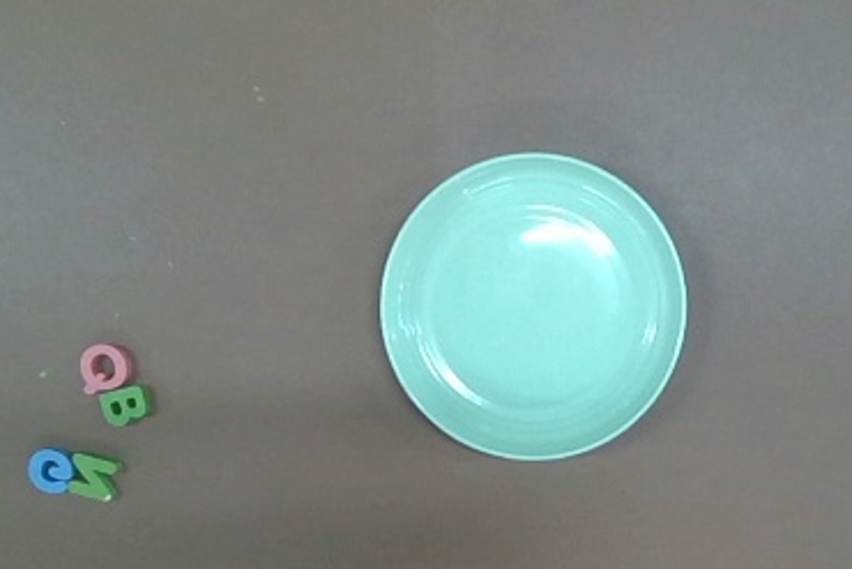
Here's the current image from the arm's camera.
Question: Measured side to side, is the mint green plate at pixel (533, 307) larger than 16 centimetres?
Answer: Yes

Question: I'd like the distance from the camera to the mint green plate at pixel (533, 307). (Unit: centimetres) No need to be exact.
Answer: 60

